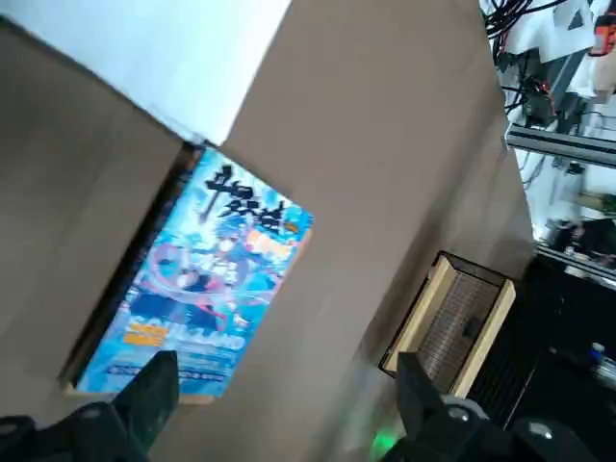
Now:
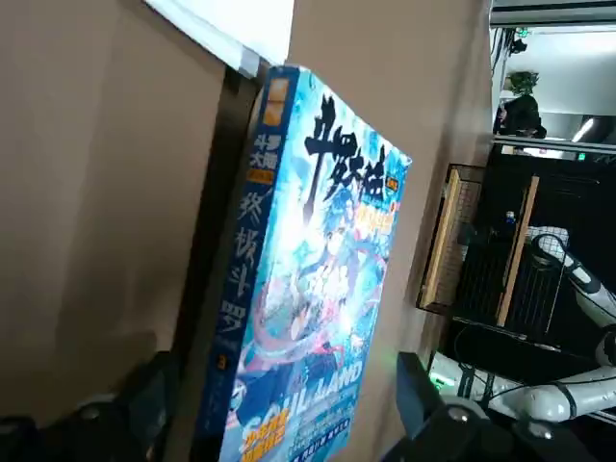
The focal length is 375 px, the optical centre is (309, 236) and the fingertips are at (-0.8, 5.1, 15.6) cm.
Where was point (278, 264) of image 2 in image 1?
[174, 237]
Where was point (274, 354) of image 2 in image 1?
[163, 287]
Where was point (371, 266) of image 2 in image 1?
[261, 274]
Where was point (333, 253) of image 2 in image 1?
[223, 250]
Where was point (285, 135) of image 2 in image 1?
[190, 175]
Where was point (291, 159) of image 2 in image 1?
[193, 187]
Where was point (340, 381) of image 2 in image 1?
[219, 341]
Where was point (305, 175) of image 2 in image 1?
[203, 198]
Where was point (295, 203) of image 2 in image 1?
[192, 210]
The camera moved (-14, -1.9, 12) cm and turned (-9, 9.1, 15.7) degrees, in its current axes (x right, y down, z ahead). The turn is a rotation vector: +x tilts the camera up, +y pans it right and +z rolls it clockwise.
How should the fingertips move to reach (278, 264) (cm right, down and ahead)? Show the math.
Same point in image 1: (174, 237)
Lens distortion: small
Corrected for the turn = (174, 237) rotated by (9, -9.1, -15.7) degrees = (99, 224)
Disparity in x = 99 − 278 = -179 px
Pixels from centre = 99 − 309 = -210 px
Depth = (focal length × move right − pixels from centre × move ahead) ÷ disparity = (375 × (-14) − (-210) × 12) ÷ (-179) = (-5250 − (-2520)) ÷ (-179) = -2730 ÷ (-179) = 15.3 cm
Right of the camera = (x − centre x) × depth ÷ focal length = (278 − 309) × 15.3 ÷ 375 = -1.3 cm
Down from the camera = (y − centre y) × depth ÷ focal length = (264 − 236) × 15.3 ÷ 375 = 1.1 cm
From the fingertips = (right, down, depth) − fingertips = (-1.3, 1.1, 15.3) − (-0.8, 5.1, 15.6) = (-0.5, -4.0, -0.3) cm
Between the fingers? no
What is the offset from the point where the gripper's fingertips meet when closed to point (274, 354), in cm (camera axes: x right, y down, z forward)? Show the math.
Same point in image 1: (163, 287)
Lens distortion: small
Corrected for the turn = (163, 287) rotated by (9, -9.1, -15.7) degrees = (106, 278)
Disparity in x = 106 − 274 = -168 px
Pixels from centre = 106 − 309 = -203 px
Depth = (focal length × move right − pixels from centre × move ahead) ÷ disparity = (375 × (-14) − (-203) × 12) ÷ (-168) = (-5250 − (-2436)) ÷ (-168) = -2814 ÷ (-168) = 16.8 cm
Right of the camera = (x − centre x) × depth ÷ focal length = (274 − 309) × 16.8 ÷ 375 = -1.6 cm
Down from the camera = (y − centre y) × depth ÷ focal length = (354 − 236) × 16.8 ÷ 375 = 5.3 cm
From the fingertips = (right, down, depth) − fingertips = (-1.6, 5.3, 16.8) − (-0.8, 5.1, 15.6) = (-0.8, 0.2, 1.2) cm
Between the fingers? maybe
